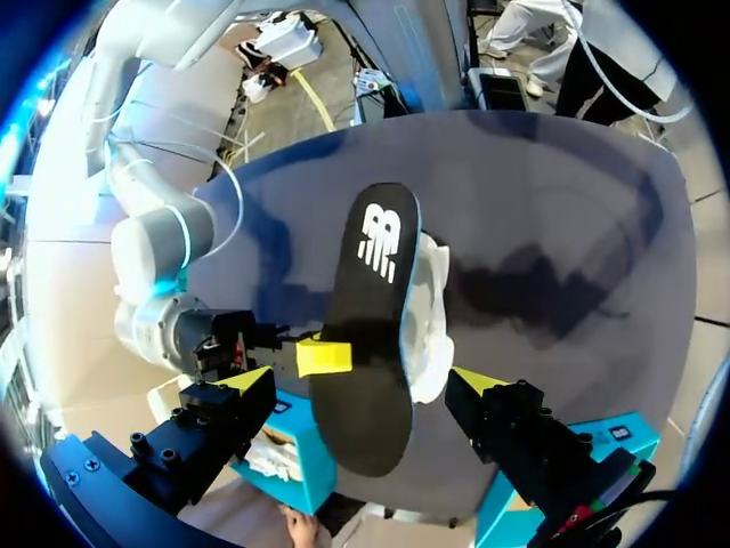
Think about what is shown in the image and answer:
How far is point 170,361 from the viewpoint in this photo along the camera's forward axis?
0.190m

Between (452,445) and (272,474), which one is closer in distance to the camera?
(452,445)

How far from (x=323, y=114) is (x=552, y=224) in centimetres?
165.1

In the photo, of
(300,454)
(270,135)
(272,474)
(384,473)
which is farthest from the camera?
(270,135)

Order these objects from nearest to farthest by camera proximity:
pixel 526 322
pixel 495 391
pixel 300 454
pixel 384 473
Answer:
pixel 495 391, pixel 384 473, pixel 526 322, pixel 300 454

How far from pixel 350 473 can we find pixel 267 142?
6.920 feet

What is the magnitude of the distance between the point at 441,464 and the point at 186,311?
1.813 feet

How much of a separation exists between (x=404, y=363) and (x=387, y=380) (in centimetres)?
1.8

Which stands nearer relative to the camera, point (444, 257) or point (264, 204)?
point (444, 257)

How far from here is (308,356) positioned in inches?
6.40

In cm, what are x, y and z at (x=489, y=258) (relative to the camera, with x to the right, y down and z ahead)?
(21.8, -3.6, 37.4)

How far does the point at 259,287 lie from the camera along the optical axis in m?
0.583

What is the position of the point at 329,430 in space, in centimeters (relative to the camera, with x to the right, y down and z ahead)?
(-2.9, 13.2, 18.0)

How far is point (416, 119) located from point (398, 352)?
470mm

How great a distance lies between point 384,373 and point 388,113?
1.129 metres

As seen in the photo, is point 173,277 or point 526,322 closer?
point 173,277

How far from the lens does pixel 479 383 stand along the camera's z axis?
0.079m

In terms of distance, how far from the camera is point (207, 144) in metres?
1.659

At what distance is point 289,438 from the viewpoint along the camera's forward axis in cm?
55.7

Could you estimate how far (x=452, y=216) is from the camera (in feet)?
1.309

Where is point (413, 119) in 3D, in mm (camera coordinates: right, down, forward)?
(107, -337, 419)

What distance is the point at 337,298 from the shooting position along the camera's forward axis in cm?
18.0

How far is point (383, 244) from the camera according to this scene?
6.89 inches
